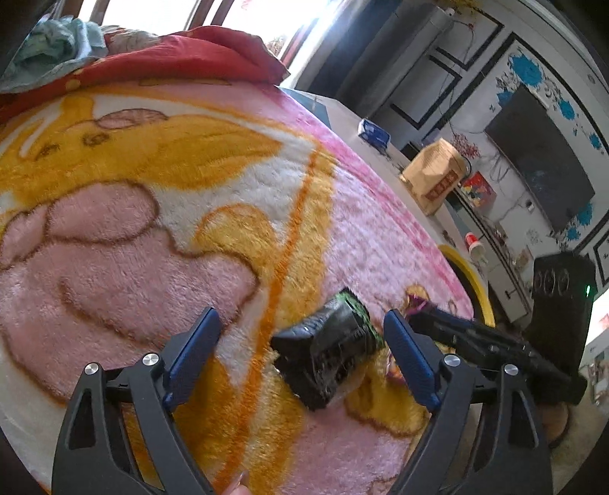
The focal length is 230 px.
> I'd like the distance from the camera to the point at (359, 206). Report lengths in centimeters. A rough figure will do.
26cm
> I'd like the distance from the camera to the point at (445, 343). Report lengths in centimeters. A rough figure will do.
14cm
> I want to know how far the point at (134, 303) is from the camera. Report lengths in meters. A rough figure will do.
0.09m
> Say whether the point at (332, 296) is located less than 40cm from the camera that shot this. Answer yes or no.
yes
